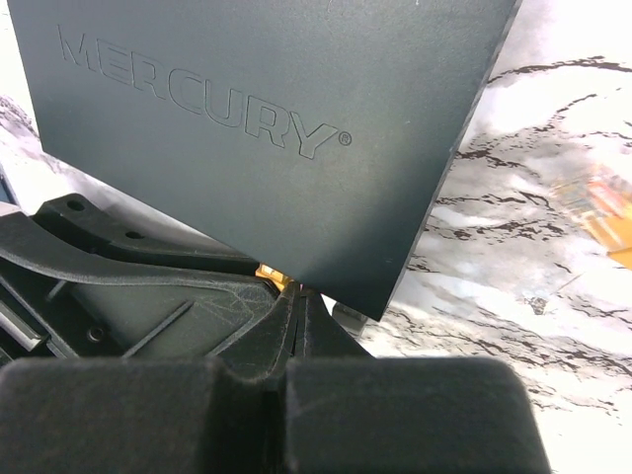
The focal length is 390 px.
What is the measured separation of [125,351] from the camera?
159 millimetres

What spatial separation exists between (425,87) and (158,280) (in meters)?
0.117

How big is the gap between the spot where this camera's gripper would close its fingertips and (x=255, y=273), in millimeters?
20

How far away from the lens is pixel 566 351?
126mm

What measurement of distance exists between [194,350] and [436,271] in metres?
0.099

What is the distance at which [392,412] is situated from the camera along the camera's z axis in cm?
3.1

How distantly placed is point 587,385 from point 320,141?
0.119m

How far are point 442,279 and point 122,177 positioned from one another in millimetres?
126

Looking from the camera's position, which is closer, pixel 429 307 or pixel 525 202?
pixel 525 202

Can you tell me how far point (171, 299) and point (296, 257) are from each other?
5.9 cm

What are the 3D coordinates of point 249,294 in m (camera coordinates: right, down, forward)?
(-0.026, 0.021, 0.145)

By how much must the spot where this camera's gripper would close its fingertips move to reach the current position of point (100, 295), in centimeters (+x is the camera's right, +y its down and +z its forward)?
(-8.3, 0.3, 0.8)

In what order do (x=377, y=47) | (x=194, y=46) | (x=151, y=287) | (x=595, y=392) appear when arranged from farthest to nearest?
(x=151, y=287) → (x=595, y=392) → (x=194, y=46) → (x=377, y=47)

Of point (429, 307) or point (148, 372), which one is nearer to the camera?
point (148, 372)

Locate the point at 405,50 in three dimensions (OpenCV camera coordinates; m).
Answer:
(0.019, -0.041, 0.083)

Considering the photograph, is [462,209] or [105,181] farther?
[105,181]

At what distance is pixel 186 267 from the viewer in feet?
0.543

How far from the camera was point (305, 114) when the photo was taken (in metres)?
0.101

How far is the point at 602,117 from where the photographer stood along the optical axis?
9.3 cm

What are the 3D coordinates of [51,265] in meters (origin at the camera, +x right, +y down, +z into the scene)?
(-0.103, 0.010, 0.148)

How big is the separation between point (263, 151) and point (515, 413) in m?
0.096

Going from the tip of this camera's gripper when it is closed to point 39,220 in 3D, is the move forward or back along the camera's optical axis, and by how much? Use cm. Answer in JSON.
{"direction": "forward", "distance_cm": 2.7}

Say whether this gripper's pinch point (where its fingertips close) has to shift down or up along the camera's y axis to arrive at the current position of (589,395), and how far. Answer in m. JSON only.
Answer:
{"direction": "down", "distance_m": 0.033}

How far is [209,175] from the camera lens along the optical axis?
0.127m

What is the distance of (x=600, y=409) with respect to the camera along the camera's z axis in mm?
130

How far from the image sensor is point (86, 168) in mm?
158

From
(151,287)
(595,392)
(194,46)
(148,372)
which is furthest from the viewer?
(151,287)
